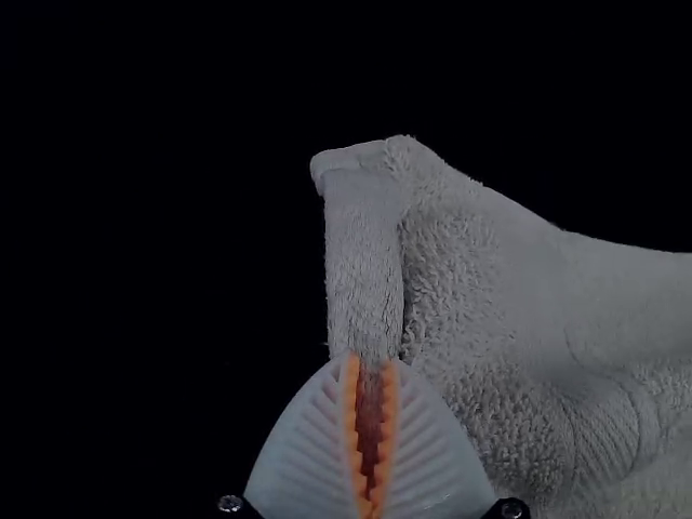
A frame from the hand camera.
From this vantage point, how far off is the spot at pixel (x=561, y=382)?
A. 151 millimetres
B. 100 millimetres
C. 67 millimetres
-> A. 151 millimetres
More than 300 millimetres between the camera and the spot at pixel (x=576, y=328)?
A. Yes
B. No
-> B. No
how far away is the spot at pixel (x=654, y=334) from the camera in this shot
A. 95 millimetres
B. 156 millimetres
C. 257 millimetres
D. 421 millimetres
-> B. 156 millimetres
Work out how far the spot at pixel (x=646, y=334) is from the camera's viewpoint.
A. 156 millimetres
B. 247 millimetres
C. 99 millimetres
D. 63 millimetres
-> A. 156 millimetres
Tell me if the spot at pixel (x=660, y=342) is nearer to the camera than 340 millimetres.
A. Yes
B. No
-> A. Yes
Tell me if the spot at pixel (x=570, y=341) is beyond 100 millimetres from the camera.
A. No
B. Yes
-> B. Yes
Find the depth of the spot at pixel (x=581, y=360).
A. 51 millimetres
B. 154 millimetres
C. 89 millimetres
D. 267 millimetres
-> B. 154 millimetres
